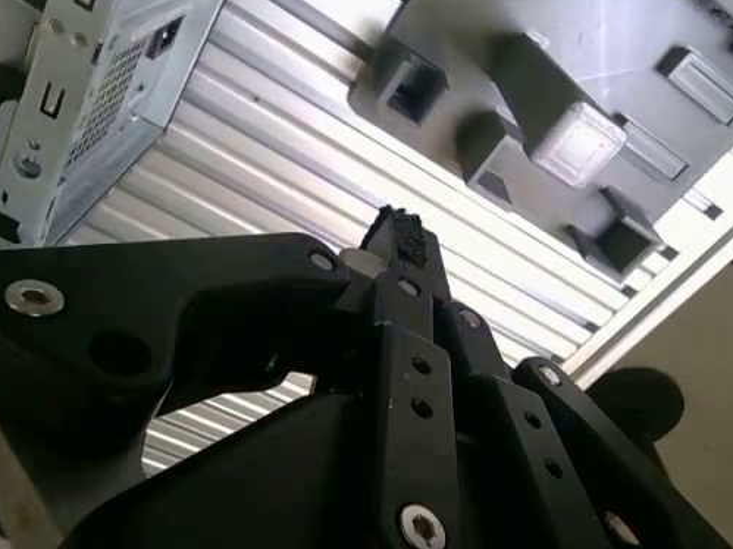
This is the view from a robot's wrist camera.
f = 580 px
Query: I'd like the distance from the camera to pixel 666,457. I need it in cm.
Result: 171.9 centimetres
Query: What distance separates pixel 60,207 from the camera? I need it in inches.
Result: 10.0 inches
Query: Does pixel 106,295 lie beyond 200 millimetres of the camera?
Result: no
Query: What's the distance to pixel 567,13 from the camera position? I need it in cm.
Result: 31.2 centimetres
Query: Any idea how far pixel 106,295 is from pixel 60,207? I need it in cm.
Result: 20.4 centimetres
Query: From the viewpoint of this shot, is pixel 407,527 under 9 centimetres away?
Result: yes
